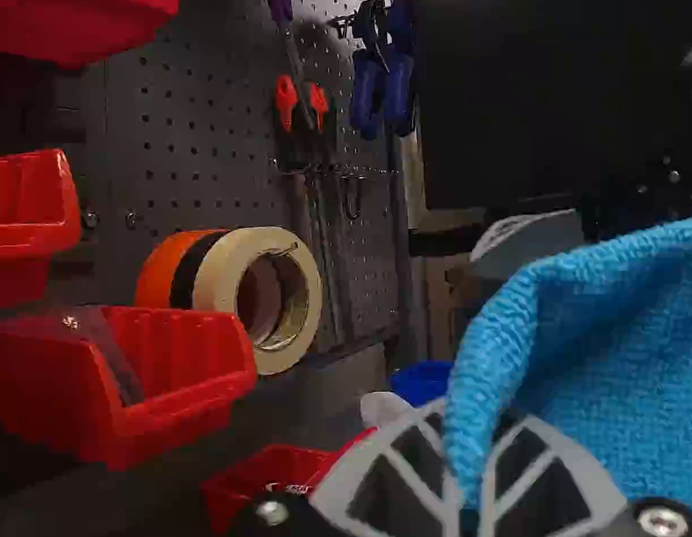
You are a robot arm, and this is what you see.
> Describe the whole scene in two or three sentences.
This looks like a workshop area with a grey pegboard holding hand tools and clamps. Red plastic bins sit on the left near rolls of tape in orange, black and cream. In the foreground, grey gripper fingers are at a bright blue cloth.
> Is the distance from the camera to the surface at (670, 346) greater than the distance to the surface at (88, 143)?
nope
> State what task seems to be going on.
Handling a blue cloth with a gripper
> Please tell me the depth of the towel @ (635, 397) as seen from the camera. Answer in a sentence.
The towel @ (635, 397) is at a depth of 11.5 cm.
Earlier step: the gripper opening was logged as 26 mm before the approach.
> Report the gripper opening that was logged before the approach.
The gripper opening was logged as 26 mm.
